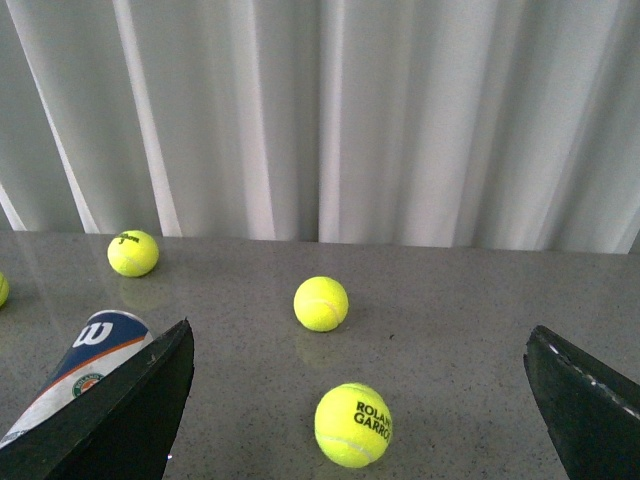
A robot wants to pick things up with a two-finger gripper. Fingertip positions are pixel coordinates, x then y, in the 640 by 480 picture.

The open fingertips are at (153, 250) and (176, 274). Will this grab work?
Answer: No

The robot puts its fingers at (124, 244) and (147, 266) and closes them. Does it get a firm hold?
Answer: Yes

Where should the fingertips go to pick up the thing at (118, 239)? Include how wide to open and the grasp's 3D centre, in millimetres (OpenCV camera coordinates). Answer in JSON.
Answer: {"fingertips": [[109, 267], [159, 242]], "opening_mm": 87, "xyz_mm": [-274, 14, 587]}

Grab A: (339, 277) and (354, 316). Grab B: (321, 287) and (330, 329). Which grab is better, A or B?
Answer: B

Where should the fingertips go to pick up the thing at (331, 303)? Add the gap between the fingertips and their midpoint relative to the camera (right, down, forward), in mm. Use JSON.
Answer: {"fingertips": [[288, 308], [352, 305]], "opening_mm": 80, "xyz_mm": [1, 78, 500]}

